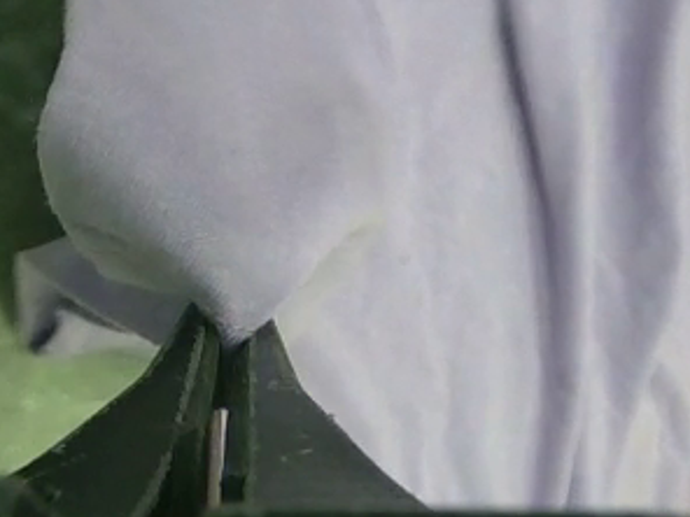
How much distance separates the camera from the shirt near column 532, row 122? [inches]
13.9 inches
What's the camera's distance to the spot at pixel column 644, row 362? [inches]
17.5 inches
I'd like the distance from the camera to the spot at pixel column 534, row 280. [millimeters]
392 millimeters
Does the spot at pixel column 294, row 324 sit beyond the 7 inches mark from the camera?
yes
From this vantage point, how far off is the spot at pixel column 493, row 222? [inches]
14.4 inches
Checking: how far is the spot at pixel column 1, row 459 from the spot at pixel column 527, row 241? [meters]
0.222 meters
